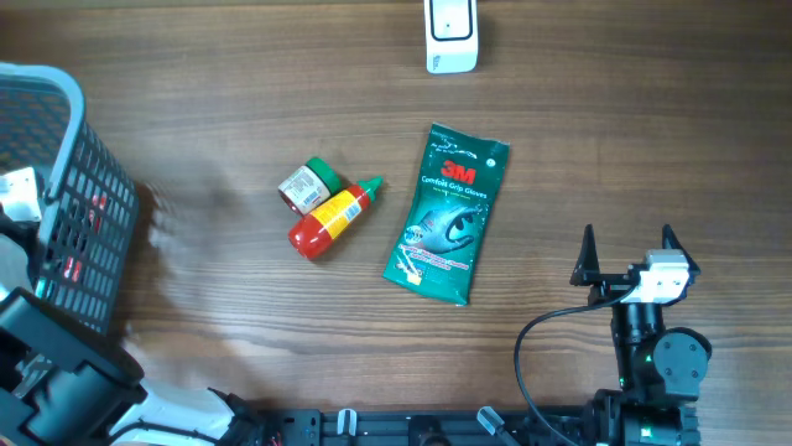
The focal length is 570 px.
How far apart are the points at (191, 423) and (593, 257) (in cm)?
50.4
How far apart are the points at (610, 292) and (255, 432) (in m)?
0.488
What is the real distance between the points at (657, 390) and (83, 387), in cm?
54.6
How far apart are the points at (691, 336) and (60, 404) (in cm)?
59.6
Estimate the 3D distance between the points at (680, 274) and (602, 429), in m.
0.211
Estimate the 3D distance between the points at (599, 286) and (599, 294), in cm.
0.9
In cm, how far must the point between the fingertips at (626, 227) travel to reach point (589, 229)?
5.2
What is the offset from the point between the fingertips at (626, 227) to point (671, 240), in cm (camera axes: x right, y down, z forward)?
4.5, 1.7, -2.7
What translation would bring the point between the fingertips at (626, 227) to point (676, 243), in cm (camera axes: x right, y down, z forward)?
4.9, 2.0, -3.3
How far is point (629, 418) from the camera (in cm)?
63.2
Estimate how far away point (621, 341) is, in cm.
68.4
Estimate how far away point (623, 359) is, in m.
0.671
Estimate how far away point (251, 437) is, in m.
0.743
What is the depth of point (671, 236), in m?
0.716
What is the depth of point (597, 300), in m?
0.710
